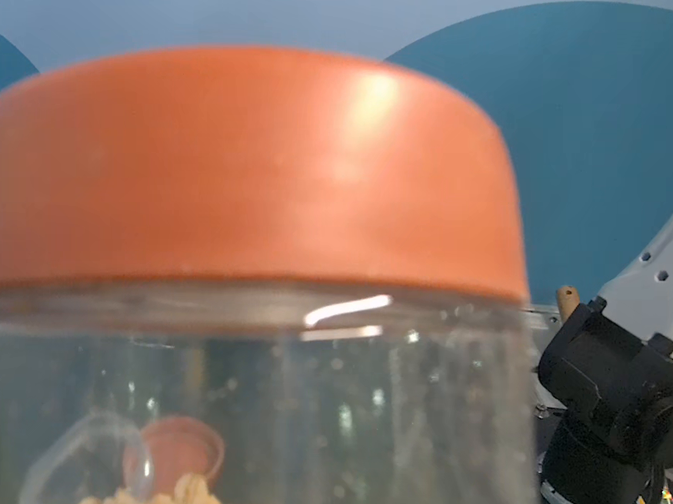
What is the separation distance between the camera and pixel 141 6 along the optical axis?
0.55 metres

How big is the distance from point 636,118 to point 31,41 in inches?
26.29

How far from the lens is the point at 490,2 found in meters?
0.58

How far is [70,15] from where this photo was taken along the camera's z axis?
54.1 centimetres

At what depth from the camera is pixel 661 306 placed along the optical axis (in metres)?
0.36

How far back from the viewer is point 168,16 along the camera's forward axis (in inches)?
21.82

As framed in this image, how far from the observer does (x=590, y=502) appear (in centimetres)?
41.1

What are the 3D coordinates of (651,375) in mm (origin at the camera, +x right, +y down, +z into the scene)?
(178, 70, 357)

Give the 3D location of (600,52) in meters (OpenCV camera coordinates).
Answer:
(0.252, -0.186, 0.612)

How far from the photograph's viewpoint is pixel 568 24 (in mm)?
598

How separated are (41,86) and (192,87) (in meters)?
0.02

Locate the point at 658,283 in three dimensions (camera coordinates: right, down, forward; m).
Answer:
(0.183, 0.019, 0.363)

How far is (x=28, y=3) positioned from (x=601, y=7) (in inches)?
23.47

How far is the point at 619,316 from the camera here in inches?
14.90

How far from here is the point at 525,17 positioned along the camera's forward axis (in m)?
0.59
